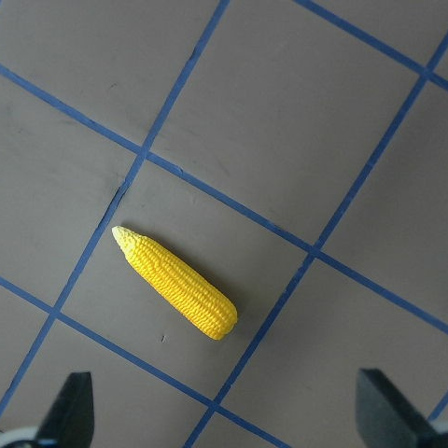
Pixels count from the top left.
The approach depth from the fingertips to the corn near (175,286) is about 0.33 m.
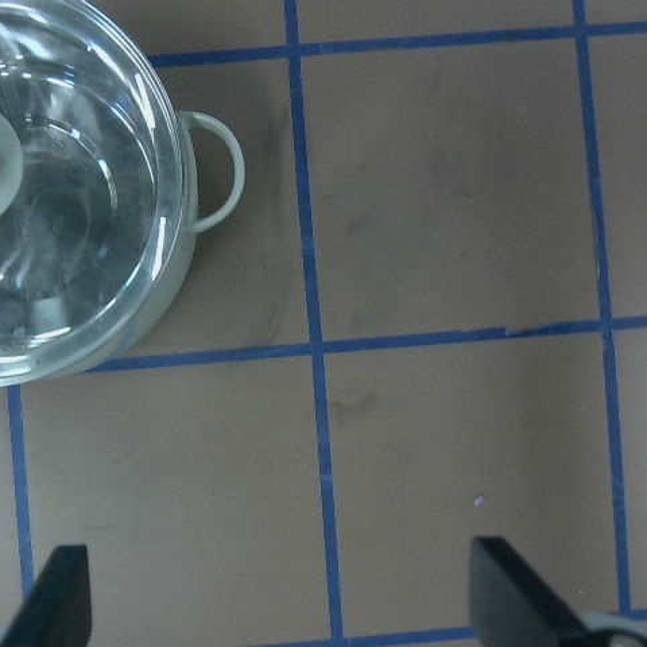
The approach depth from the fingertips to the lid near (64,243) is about 0.30 m.
